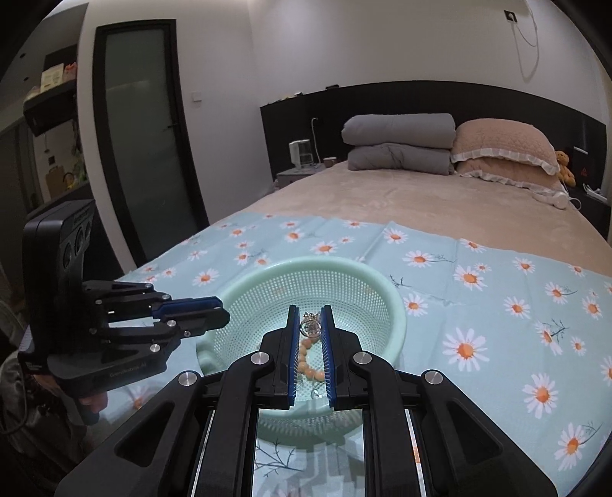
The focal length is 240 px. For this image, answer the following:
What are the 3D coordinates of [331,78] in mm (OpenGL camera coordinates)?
(207, 1386, -1478)

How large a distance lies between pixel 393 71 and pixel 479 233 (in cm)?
145.8

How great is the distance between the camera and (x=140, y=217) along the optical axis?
1.334m

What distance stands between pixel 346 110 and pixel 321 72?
434 mm

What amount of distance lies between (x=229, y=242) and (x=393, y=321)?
19.70 inches

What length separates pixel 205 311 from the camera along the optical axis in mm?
164

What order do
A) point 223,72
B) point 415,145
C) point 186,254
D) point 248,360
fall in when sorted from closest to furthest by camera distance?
point 248,360 → point 186,254 → point 415,145 → point 223,72

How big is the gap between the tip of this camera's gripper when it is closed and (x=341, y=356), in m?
0.052

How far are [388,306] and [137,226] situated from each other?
1.689 meters

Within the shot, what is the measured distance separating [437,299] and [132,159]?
5.797ft

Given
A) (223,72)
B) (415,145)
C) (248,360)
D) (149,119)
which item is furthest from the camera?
(223,72)

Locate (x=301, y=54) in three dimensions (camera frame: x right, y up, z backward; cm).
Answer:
(-3.1, 170.7, -147.9)

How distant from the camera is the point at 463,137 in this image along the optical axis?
921mm

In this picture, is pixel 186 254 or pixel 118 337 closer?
pixel 118 337

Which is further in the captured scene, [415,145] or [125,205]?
[125,205]

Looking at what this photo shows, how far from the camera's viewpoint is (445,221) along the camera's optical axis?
20.87 inches

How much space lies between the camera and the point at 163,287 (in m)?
0.438

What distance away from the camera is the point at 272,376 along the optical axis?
68 millimetres

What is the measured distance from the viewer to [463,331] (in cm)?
24.3

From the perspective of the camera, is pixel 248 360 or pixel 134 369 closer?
pixel 248 360

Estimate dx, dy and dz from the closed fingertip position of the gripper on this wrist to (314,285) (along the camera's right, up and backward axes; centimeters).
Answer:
(1.2, -0.6, -18.6)

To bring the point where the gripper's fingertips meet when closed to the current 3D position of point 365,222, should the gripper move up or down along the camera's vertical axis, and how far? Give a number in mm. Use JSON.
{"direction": "up", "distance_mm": 117}

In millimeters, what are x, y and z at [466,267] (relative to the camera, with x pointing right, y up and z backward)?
(289, -23, -353)

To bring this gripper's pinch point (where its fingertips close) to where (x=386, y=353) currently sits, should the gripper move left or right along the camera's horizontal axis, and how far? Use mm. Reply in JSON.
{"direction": "right", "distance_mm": 62}

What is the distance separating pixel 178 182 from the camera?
4.987 feet

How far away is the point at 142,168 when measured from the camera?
126.1 cm

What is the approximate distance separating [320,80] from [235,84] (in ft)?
2.509
